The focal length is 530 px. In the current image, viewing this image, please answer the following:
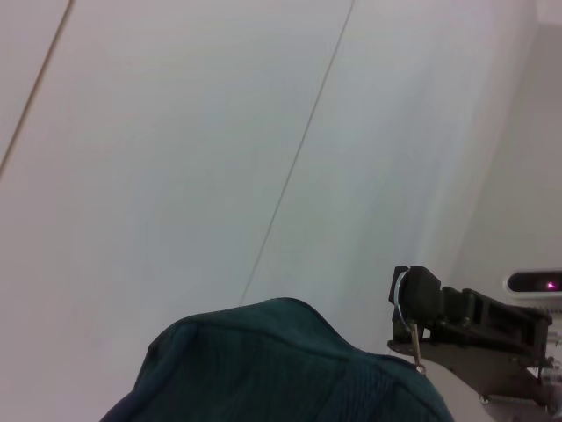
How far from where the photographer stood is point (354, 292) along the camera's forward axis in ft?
3.108

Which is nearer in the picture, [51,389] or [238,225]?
[51,389]

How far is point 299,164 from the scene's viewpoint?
69.0cm

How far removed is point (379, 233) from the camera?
959 mm

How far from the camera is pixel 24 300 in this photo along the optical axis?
43.1 centimetres

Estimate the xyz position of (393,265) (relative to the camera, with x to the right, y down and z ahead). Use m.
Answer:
(0.233, 0.102, 1.056)

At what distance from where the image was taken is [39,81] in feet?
1.281

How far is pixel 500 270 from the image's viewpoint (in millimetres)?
1381

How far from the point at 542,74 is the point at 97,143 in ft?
4.349

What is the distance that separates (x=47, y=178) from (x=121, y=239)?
0.097 m

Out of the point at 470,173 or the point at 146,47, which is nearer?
the point at 146,47

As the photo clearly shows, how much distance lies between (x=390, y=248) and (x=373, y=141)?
267 mm

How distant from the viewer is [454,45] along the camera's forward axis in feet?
3.204

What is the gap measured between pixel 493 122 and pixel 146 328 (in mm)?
1058

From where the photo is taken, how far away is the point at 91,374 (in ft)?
1.689

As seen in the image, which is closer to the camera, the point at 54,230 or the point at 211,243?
the point at 54,230

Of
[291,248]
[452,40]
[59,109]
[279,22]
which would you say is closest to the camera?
[59,109]

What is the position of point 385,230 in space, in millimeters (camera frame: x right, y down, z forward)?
(199, 32, 974)

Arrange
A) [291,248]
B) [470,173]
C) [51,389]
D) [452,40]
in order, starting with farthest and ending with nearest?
[470,173], [452,40], [291,248], [51,389]

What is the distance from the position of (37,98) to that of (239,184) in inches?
9.97

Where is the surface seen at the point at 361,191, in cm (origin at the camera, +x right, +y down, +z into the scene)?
(13.6, -3.5, 84.9)

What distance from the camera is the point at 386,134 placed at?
2.831 feet

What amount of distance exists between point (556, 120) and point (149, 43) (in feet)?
4.121
